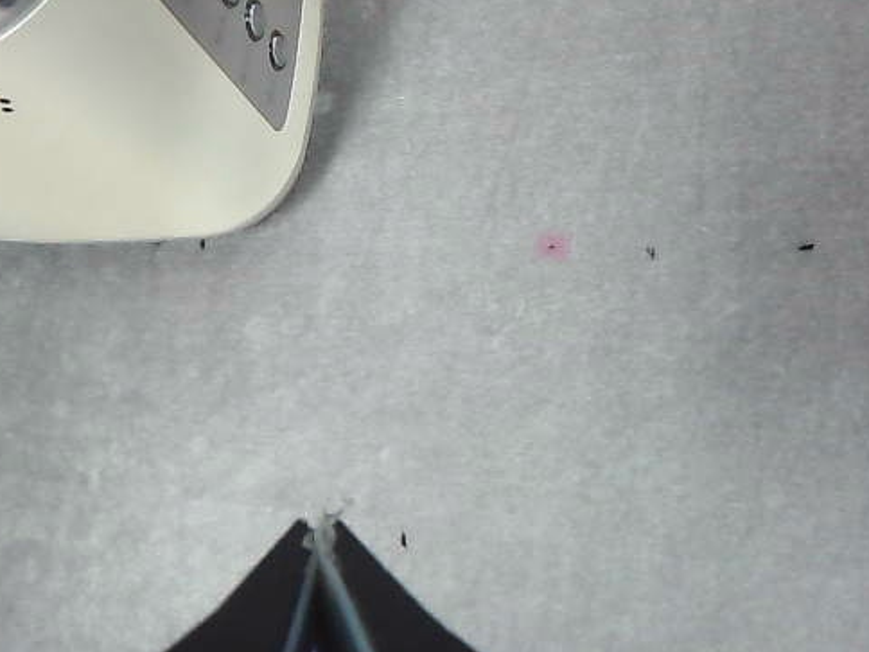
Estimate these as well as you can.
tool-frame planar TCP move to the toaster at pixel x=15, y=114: left: 10 centimeters; up: 6 centimeters
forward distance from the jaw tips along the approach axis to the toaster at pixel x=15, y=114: 14 centimeters
